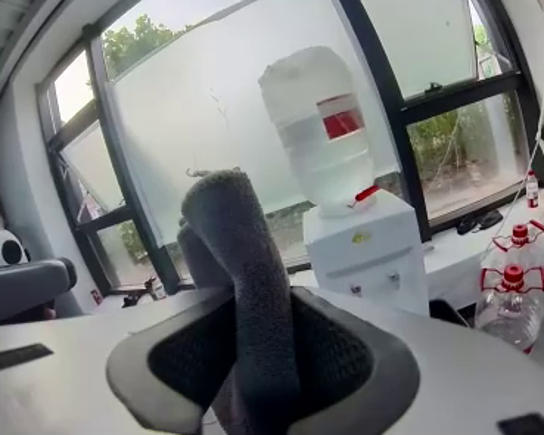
Camera distance of pixel <294, 252>? Use inches. Reply in plain English. That's 55.7 inches.
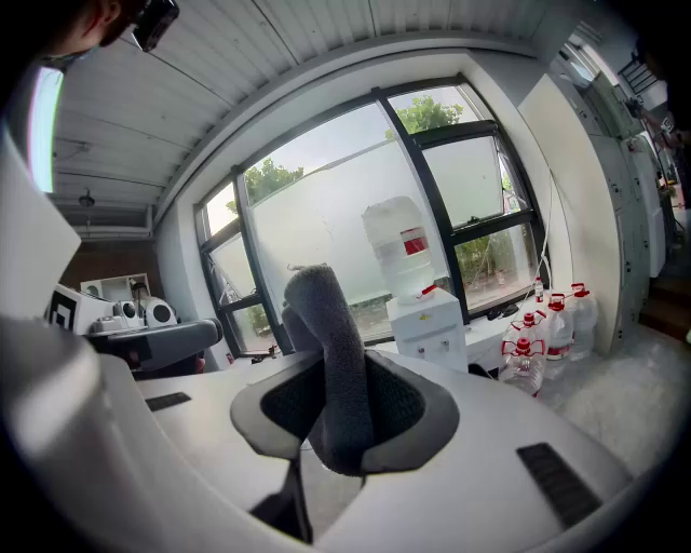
Camera distance of the cloth @ <329, 368>? Use inches. Reply in plain English. That's 3.4 inches.
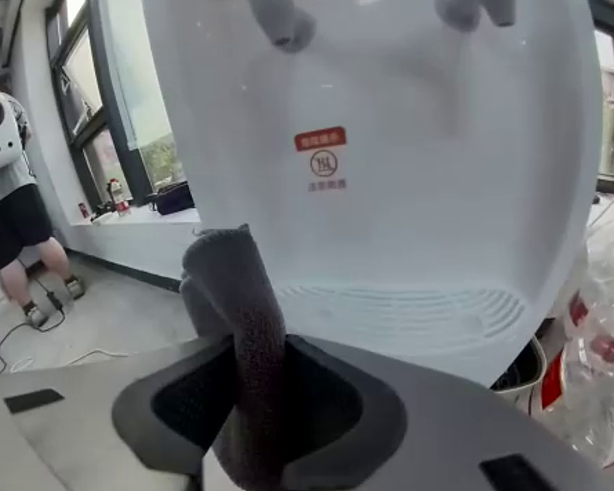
Camera distance of pixel <243, 367>? Use inches. Reply in plain English. That's 3.5 inches.
